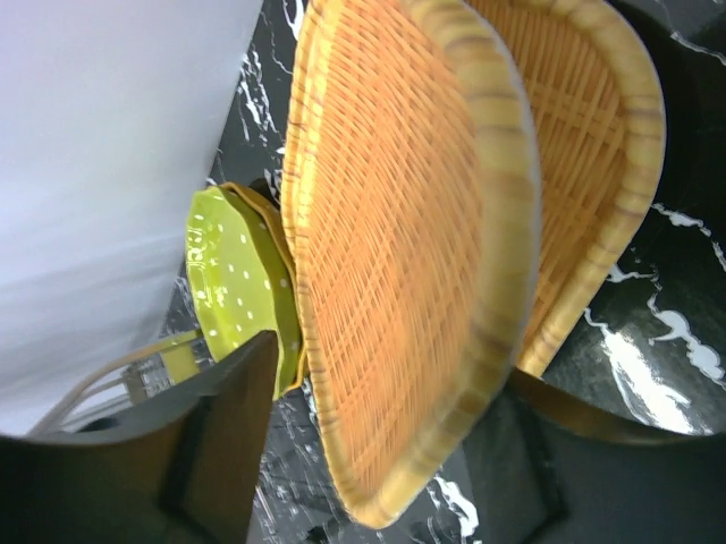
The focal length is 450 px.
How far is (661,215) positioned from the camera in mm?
157

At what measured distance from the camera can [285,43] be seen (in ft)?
0.968

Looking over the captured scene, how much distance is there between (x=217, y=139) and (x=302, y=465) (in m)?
0.337

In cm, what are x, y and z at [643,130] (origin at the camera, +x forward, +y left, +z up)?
(13.4, -8.4, 4.5)

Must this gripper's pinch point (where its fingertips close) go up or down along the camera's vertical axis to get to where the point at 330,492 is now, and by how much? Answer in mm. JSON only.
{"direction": "down", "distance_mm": 191}

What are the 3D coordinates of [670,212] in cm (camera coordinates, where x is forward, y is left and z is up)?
(15.5, -10.7, 2.3)

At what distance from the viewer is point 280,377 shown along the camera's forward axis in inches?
13.67

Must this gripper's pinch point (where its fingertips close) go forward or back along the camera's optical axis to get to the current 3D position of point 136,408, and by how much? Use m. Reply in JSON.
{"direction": "back", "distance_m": 0.069}

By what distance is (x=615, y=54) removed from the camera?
0.135 meters

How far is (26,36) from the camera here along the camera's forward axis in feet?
0.818

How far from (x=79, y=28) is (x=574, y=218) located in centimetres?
29.2

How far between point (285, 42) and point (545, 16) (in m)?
0.197

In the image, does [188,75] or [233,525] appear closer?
[233,525]

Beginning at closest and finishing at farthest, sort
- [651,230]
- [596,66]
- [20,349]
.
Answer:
1. [596,66]
2. [651,230]
3. [20,349]

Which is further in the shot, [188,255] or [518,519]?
[188,255]

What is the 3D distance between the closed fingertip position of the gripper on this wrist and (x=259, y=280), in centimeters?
22.4

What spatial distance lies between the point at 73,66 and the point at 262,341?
0.267m

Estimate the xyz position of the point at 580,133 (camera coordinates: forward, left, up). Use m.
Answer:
(0.152, -0.074, 0.050)

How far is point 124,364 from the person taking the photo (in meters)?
0.434

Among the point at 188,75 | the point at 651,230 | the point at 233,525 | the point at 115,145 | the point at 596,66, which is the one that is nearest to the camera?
the point at 233,525

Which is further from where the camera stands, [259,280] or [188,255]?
[188,255]

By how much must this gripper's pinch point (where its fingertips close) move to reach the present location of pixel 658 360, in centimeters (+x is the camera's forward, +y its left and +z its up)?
(2.2, -11.5, -1.3)

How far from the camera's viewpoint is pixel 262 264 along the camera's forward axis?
0.313 m

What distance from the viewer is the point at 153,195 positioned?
1.419 feet

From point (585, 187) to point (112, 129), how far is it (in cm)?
33.7

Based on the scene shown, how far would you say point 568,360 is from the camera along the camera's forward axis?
20.1 cm

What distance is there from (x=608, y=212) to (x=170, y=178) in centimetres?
39.2
